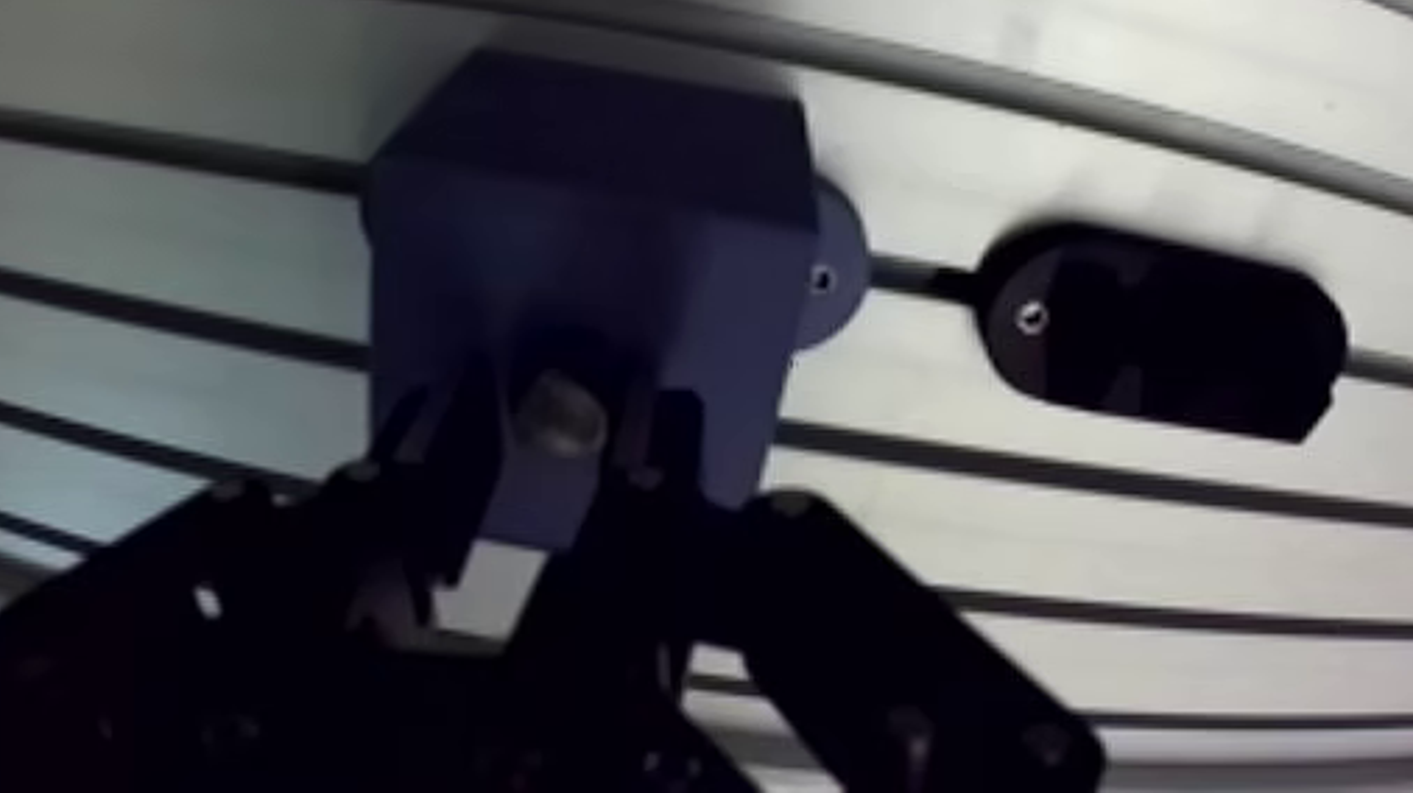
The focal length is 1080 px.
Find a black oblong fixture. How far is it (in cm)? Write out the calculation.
Position in the image: (1140, 328)
Endpoints: (1144, 417), (1172, 243)
Size in the image = √((1172 − 1144)² + (417 − 243)²) = 176 px
Real size ≈ 4.3 cm
Depth = focal length × real size ÷ size in the image = 1080 × 4.3 ÷ 176 = 26.4 cm
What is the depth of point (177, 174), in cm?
24.2
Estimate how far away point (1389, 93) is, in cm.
22.8
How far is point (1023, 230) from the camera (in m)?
0.248
